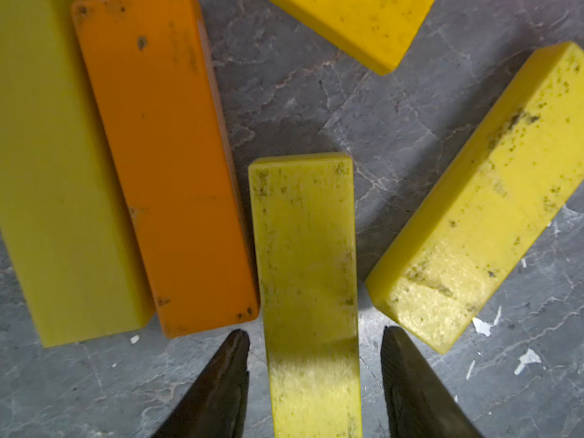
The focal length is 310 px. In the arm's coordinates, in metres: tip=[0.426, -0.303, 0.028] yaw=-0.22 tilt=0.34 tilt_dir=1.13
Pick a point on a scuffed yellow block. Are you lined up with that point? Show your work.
Scuffed yellow block: pixel (306, 276)
Going straight down, the gripper lands at: (316, 350)
Gap right in the image ≈ -0.003 m
Gap up in the image ≈ 0.023 m
Image right, in the arm's axes = (cos(yaw), sin(yaw)) = (cos(-0.22), sin(-0.22)) = (0.976, -0.218)
Image up, in the arm's axes = (-sin(yaw), cos(yaw)) = (0.218, 0.976)
Move = gap right * image right + gap up * image up = -0.003 * (0.976, -0.218) + 0.023 * (0.218, 0.976) = (0.002, 0.023) m
Goal = tip + move = (0.426, -0.303) + (0.002, 0.023) = (0.428, -0.280) m
Distance to move = sqrt(0.002^2 + 0.023^2) = 0.023 m
Lined up (within 0.02 m)? 0.023 >= 0.02, so no
